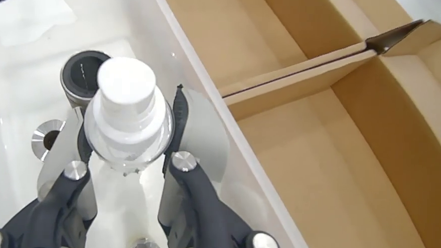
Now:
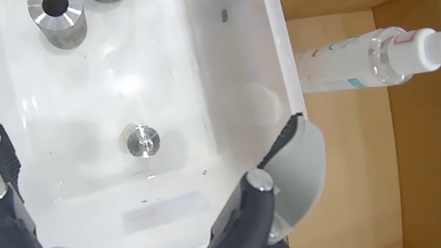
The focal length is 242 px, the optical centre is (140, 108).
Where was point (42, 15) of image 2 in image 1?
[45, 152]
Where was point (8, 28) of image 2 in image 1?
[14, 161]
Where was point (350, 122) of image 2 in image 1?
[350, 194]
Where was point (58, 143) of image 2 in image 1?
out of view
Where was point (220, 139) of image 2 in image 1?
hidden
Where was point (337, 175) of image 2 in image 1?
out of view
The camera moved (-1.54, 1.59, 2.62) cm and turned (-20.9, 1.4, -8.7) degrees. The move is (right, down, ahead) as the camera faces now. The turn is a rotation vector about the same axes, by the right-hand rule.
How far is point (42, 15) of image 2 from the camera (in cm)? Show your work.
Same point in image 1: (45, 152)
Lens distortion: small
Corrected for the turn = (45, 152) rotated by (20.9, -1.4, 8.7) degrees = (38, 47)
Disparity in y = 47 - 15 = 32 px
Pixels from centre = 47 - 108 = -61 px
Depth = (focal length * move down - pixels from centre * move ahead) / disparity = (242 * 1.59 - (-61) * 2.62) / 32 = (384.78 - (-159.82)) / 32 = 544.6 / 32 = 17.0 cm
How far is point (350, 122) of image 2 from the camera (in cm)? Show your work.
Same point in image 1: (350, 194)
Lens distortion: too large to triangulate
Estimated depth ~ 24.6 cm
